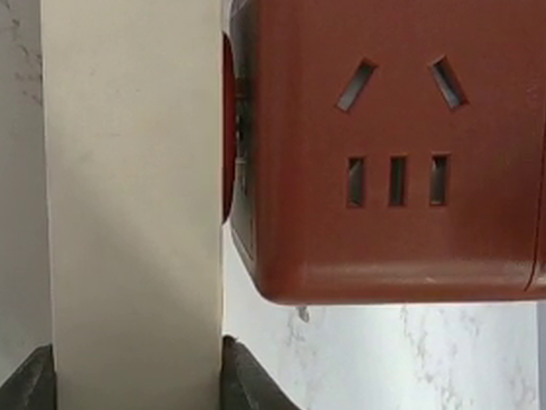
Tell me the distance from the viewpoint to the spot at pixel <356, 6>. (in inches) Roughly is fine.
I'd say 5 in.

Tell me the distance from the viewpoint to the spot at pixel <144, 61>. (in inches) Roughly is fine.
I'd say 5 in.

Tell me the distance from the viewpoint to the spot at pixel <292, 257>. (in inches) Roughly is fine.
I'd say 5 in.

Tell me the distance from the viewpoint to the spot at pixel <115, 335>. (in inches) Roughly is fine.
I'd say 5 in.

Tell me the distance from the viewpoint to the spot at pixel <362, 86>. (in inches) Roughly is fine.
I'd say 5 in.

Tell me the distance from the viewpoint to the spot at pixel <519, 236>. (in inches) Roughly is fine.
I'd say 5 in.

